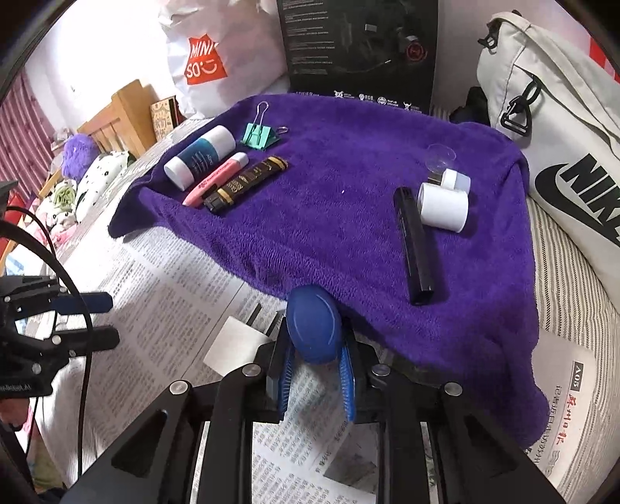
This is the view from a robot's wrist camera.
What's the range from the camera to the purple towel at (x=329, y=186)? Around 0.182 meters.
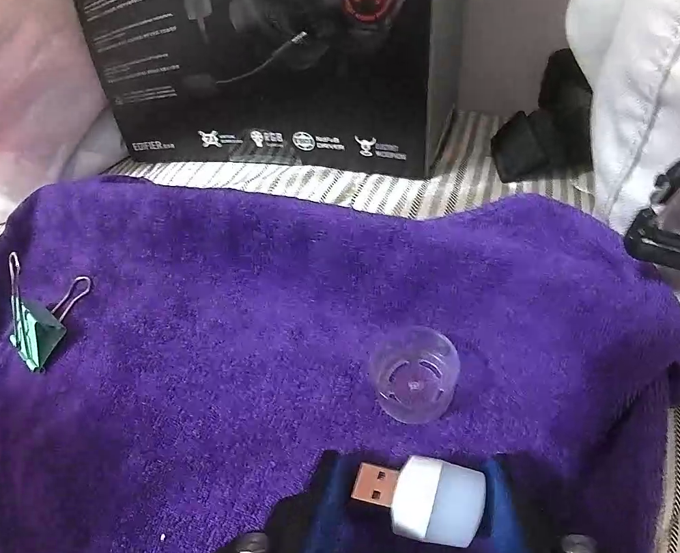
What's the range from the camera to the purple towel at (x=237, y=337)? Around 0.155 meters.
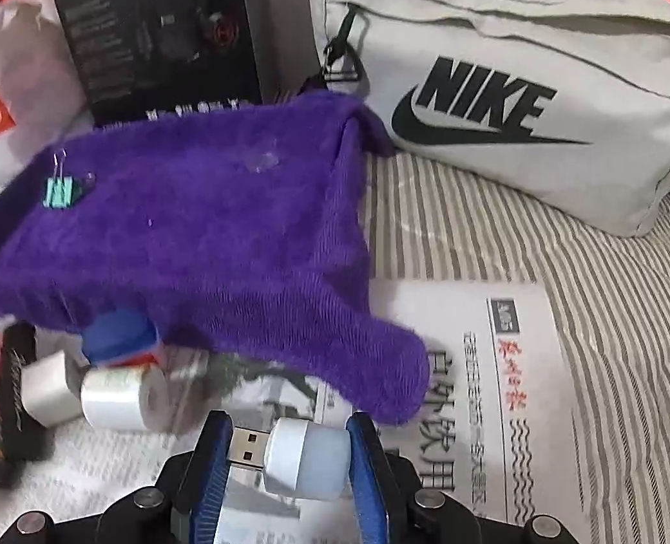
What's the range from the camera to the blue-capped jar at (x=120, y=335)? Around 0.151 meters.
